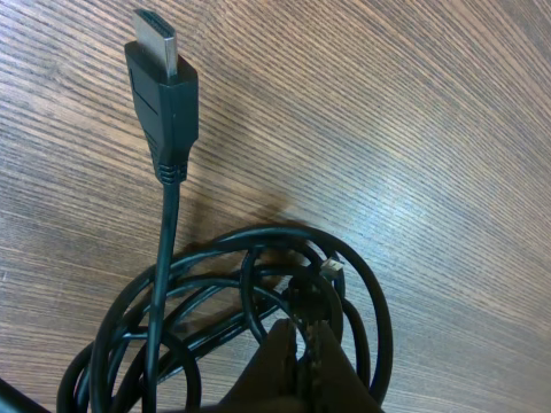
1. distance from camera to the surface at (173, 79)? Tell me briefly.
The camera is 9.1 centimetres from the surface at (173, 79).
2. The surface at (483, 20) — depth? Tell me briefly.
Depth: 18.1 centimetres.
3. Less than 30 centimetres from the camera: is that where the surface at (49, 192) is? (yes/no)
Yes.
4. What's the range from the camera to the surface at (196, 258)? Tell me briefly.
About 17.1 centimetres from the camera.
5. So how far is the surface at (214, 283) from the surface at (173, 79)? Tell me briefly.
~11.0 centimetres
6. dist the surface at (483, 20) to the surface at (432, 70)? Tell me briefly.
Looks like 3.8 centimetres.
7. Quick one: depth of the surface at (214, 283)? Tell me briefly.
Depth: 17.8 centimetres.
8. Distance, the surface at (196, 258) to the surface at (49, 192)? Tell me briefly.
About 6.3 centimetres, straight-line.
